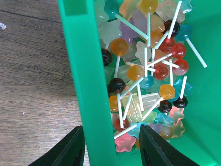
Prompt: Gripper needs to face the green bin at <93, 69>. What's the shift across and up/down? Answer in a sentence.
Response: The alignment correction needed for the green bin at <93, 69> in the end effector's frame is 0.6 centimeters to the left and 5.8 centimeters up.

